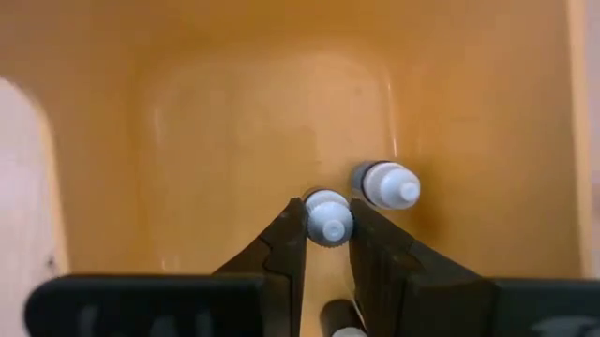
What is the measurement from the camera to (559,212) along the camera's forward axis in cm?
7.5

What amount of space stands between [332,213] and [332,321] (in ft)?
0.212

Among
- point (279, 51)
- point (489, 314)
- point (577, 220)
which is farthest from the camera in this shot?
point (279, 51)

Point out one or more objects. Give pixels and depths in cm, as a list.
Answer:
- pale cap (328, 217): 9.2 cm

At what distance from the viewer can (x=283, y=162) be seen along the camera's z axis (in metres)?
0.136

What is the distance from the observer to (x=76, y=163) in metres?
0.097

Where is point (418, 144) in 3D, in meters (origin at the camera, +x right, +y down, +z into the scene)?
(0.051, -0.010, 0.130)

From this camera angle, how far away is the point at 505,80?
8.3 cm

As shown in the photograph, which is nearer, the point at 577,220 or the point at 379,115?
the point at 577,220

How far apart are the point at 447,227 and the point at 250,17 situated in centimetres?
11.3

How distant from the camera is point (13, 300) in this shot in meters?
0.140

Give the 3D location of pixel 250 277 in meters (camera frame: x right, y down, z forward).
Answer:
(-0.006, 0.013, 0.036)

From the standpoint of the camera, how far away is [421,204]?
0.438ft

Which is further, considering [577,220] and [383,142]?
[383,142]

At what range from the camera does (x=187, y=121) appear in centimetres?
13.7

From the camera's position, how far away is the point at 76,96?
0.327 feet

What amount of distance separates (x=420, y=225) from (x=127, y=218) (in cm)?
12.4

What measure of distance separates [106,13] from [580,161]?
0.456ft
